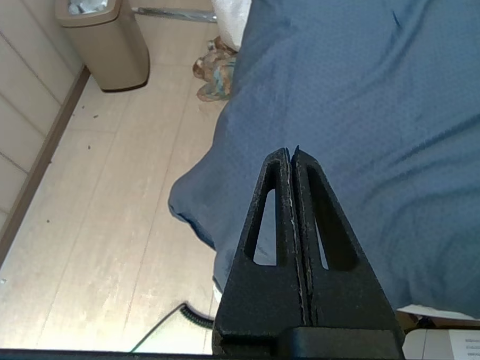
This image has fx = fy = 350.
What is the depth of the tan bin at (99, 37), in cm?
117.7
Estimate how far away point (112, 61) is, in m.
1.233
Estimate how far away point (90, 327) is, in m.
1.007
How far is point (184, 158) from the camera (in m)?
1.229
